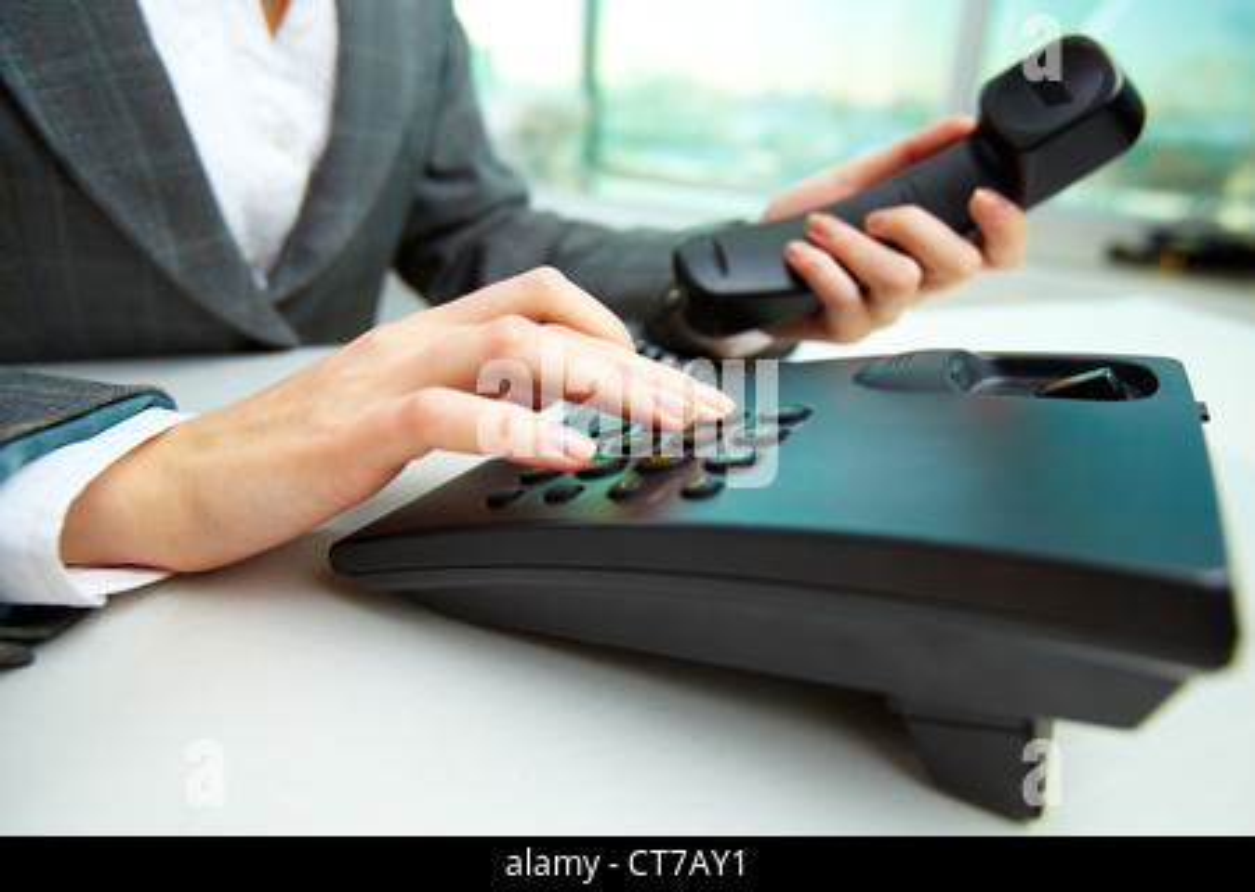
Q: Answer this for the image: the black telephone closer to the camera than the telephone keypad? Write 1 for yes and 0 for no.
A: 1
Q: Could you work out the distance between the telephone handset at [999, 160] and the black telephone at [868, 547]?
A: 268 mm.
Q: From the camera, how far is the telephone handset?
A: 441 mm.
